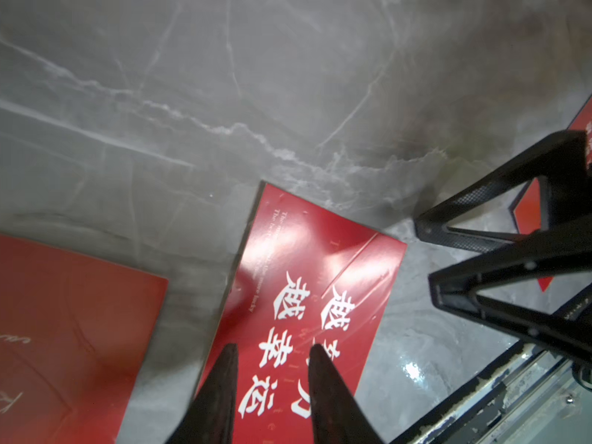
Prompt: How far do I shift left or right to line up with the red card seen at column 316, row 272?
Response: Right 0.9 in.

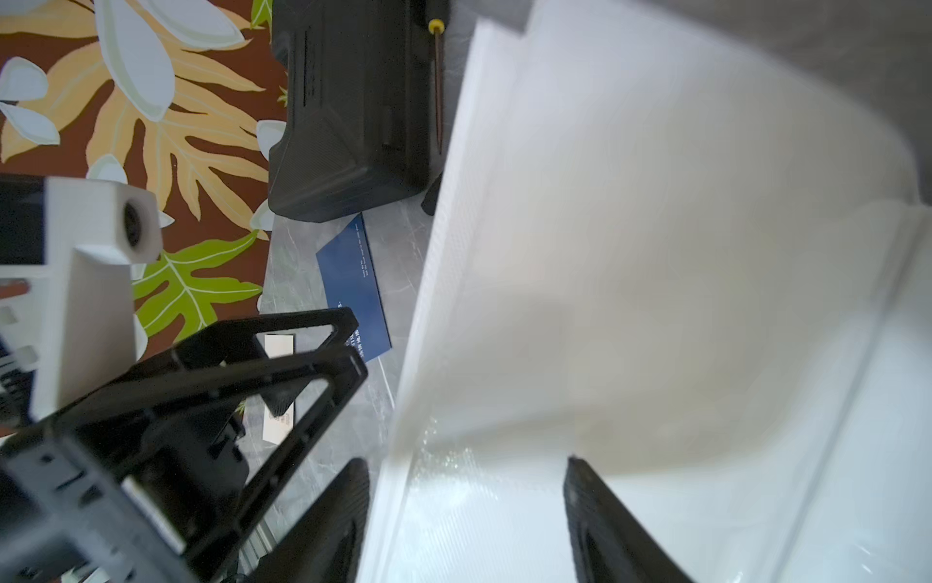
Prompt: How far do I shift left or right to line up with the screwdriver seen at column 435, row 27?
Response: Left 1.1 in.

